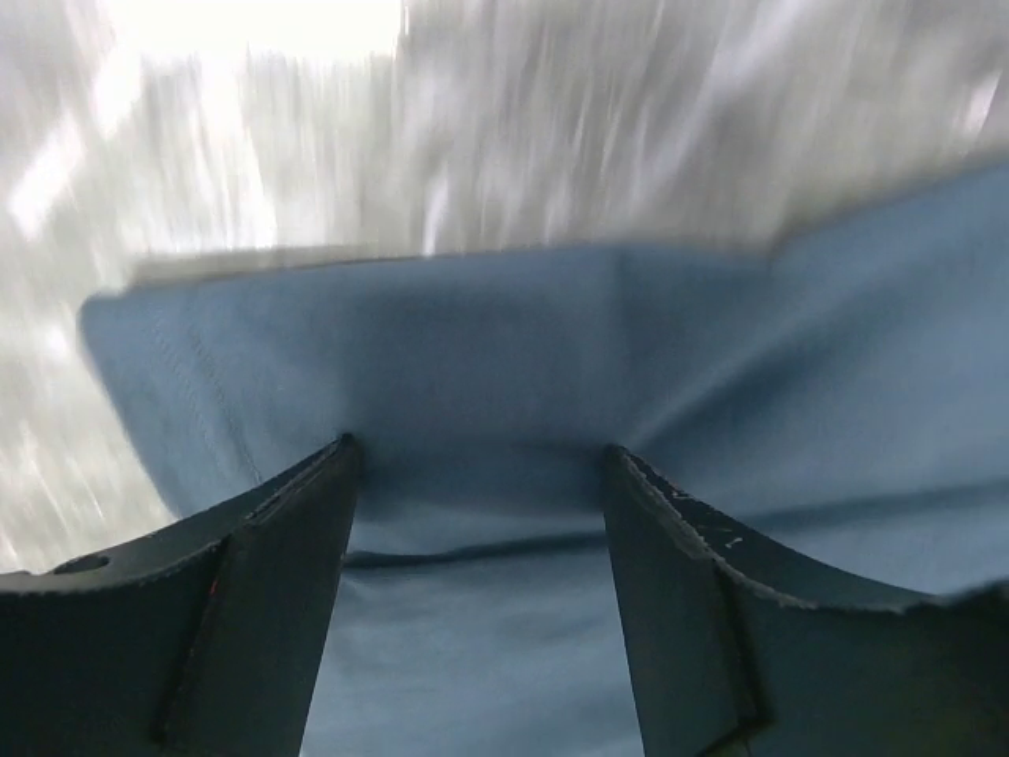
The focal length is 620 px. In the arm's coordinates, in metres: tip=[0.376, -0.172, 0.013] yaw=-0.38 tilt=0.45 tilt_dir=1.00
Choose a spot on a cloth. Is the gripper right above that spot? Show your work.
Cloth: at (473, 349)
Going straight down, the gripper lands at: (477, 454)
Error right in the picture ~ -0.001 m
Error up in the picture ~ 0.027 m
Picture right, in the arm's axes = (cos(yaw), sin(yaw)) = (cos(-0.38), sin(-0.38)) = (0.929, -0.371)
Picture up, in the arm's axes = (-sin(yaw), cos(yaw)) = (0.371, 0.929)
Move = error right * picture right + error up * picture up = -0.001 * (0.929, -0.371) + 0.027 * (0.371, 0.929) = (0.009, 0.025) m
New position = tip + move = (0.376, -0.172) + (0.009, 0.025) = (0.385, -0.147) m
Length of the move = sqrt(0.009**2 + 0.025**2) = 0.027 m
Lined up (within 0.02 m)? 0.027 >= 0.02, so no
